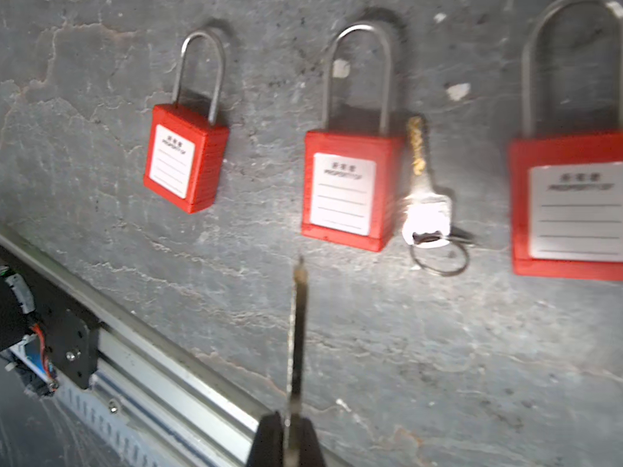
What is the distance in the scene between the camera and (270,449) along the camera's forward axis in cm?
8.1

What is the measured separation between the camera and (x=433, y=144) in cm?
16.8

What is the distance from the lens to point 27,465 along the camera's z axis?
452 millimetres

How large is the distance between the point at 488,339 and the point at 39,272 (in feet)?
1.128

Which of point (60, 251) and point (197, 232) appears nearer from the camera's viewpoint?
point (197, 232)

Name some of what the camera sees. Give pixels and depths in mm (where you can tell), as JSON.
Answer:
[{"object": "key", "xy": [297, 333]}, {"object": "red padlock", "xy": [347, 188], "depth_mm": 168}]

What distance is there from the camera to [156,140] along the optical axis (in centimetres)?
20.9

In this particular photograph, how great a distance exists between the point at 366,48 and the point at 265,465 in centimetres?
15.1

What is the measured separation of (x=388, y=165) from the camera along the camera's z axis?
159mm

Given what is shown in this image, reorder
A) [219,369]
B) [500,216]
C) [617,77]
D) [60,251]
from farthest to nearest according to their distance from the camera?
1. [60,251]
2. [219,369]
3. [500,216]
4. [617,77]

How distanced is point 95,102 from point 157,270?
0.112 meters

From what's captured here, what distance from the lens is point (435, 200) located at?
17.2 centimetres

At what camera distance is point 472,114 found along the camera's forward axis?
0.520 ft

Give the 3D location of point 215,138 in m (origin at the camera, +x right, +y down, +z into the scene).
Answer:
(-0.051, -0.047, 0.201)

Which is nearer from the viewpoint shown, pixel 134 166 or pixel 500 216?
pixel 500 216

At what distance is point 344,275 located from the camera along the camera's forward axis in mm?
204

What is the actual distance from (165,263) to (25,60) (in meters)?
0.177

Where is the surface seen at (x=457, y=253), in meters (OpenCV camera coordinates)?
(0.062, 0.007, 0.176)
